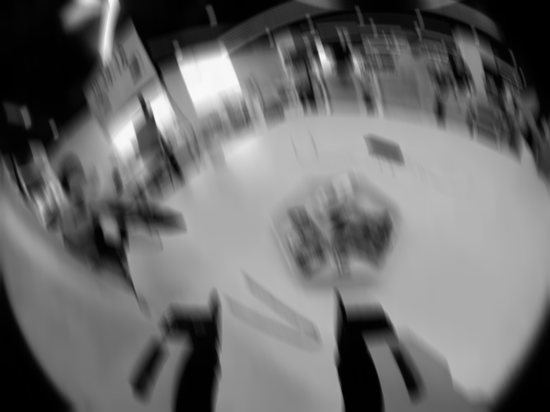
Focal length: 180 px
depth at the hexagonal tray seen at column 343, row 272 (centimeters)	21.6
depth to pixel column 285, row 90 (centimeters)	306.7
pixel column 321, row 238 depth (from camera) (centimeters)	27.7
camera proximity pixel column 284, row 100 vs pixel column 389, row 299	pixel column 389, row 299
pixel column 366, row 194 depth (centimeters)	32.0
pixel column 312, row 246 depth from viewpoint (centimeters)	27.4
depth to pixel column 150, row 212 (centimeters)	23.6
